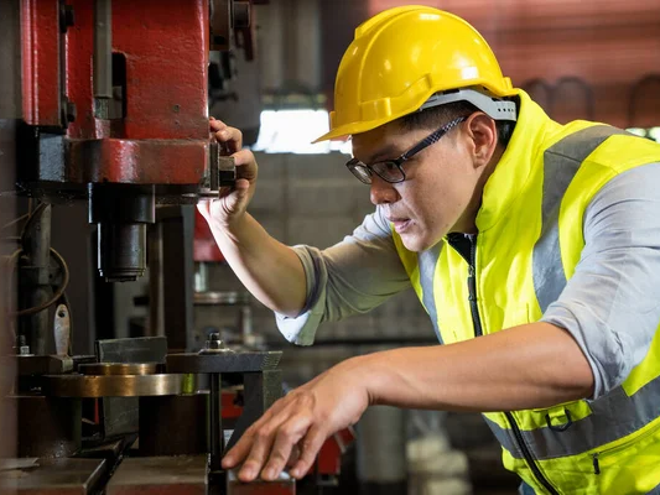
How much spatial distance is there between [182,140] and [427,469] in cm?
440

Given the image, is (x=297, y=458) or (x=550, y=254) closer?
(x=297, y=458)

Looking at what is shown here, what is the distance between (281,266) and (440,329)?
36cm

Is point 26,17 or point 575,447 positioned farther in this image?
point 575,447

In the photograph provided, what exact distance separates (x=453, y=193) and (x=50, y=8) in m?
0.79

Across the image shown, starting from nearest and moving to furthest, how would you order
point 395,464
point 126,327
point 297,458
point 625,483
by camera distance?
point 297,458, point 625,483, point 126,327, point 395,464

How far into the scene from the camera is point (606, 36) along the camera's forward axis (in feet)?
18.2

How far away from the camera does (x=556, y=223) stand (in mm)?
1420

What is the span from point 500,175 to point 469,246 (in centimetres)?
18

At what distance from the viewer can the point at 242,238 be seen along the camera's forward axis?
1.79m

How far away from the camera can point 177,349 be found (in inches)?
98.4

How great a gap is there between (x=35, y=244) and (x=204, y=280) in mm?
2876

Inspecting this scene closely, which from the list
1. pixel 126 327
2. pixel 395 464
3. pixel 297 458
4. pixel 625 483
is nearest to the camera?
pixel 297 458

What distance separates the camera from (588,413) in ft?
4.60

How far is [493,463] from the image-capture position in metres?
5.20

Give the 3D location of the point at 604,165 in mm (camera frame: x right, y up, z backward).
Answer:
(437, 131, -1360)

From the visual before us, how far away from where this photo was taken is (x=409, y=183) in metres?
1.55

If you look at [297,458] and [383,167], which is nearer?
[297,458]

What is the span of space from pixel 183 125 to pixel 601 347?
606 millimetres

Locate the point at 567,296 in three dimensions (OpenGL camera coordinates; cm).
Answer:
(33, -7, -117)

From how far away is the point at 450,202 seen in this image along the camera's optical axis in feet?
5.11

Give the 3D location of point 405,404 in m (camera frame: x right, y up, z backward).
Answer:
(0.09, -0.19, -1.04)

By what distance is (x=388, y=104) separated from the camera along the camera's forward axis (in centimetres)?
153
